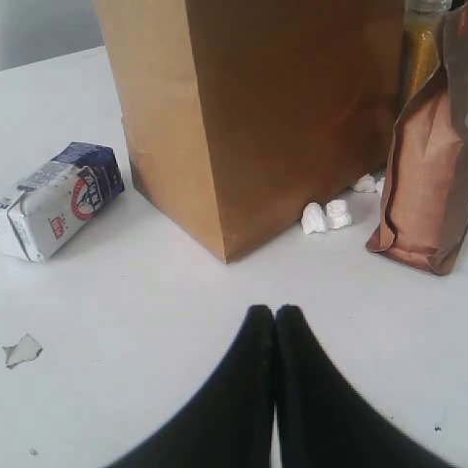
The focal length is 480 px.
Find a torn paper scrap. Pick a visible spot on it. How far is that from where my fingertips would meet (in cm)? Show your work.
Where the fingertips would meet: pixel (275, 340), depth ≈ 12.0 cm
Torn paper scrap: pixel (313, 218), depth ≈ 39.0 cm
Forward = object depth - fingertip depth = 39.0 - 12.0 = 27.0 cm
Right of the fingertips ≈ 3.5 cm
Down from the fingertips ≈ -2.6 cm
Distance = √(forward² + right² + down²) = √(27.0² + 3.5² + (-2.6)²) = 27.3 cm
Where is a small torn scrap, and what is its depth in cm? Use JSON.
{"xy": [27, 350], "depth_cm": 30.3}
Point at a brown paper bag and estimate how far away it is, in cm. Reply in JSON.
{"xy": [443, 129], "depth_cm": 29.8}
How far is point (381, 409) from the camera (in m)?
0.271
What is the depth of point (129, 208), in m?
0.424
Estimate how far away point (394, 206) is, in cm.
34.0
